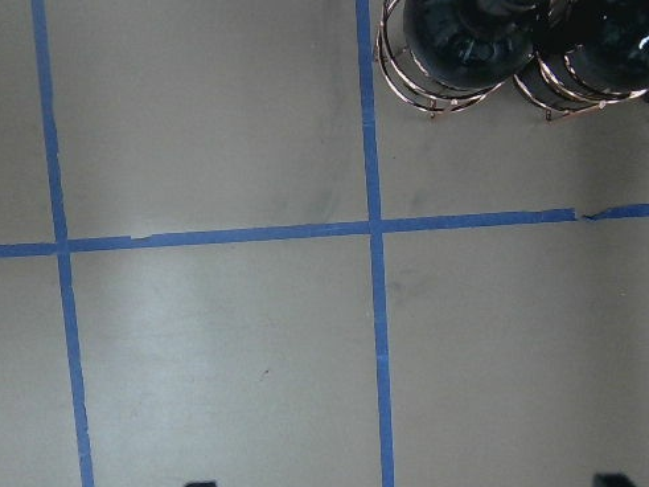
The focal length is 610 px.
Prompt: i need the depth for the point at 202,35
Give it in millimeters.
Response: About 469 millimeters.

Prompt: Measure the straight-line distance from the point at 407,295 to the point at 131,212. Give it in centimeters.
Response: I'd say 22.4 centimeters.

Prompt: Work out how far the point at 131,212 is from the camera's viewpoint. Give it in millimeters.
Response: About 485 millimeters.

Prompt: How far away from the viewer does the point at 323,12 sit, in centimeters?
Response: Close to 46.2 centimeters.

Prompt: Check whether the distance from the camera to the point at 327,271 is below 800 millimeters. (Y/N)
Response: Y

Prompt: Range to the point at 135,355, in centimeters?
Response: Estimated at 49.5 centimeters.

